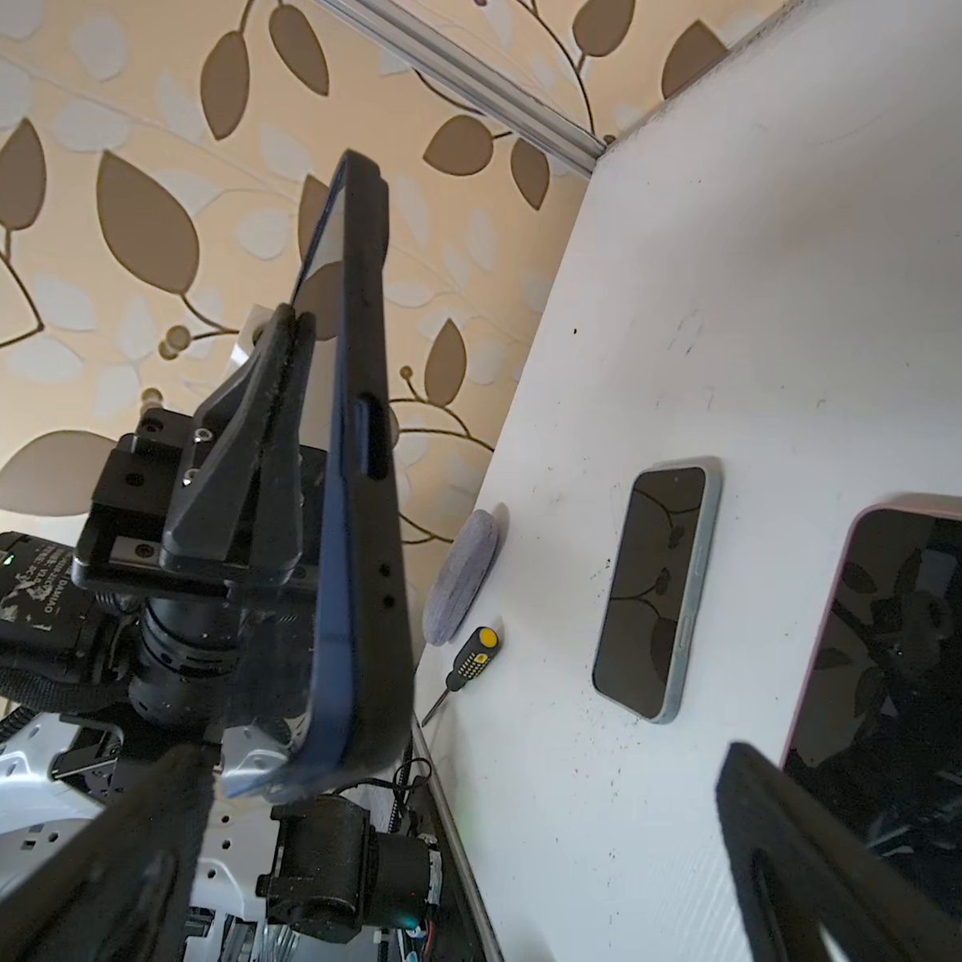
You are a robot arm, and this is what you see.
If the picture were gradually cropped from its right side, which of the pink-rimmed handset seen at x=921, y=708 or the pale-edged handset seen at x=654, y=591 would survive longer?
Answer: The pale-edged handset.
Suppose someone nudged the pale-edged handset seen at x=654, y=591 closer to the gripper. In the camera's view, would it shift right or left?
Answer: Left.
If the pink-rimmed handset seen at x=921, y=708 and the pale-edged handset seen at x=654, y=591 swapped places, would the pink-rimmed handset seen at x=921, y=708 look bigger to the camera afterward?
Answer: No.
